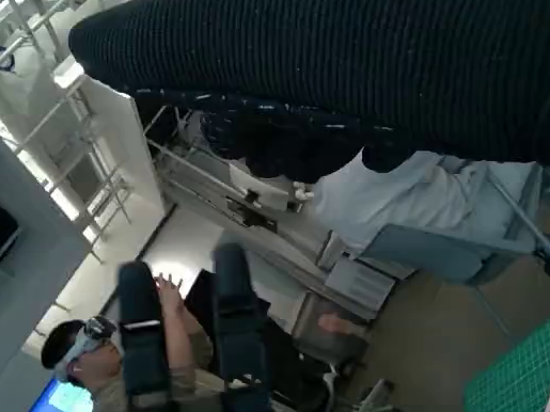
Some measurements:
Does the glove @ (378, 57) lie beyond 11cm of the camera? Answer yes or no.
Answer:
no
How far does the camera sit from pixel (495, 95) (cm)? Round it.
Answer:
7
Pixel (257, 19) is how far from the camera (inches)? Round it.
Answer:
3
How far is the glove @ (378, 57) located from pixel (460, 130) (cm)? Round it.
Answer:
2
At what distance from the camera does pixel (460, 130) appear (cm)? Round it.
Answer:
8
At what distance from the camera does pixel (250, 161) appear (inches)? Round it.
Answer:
5
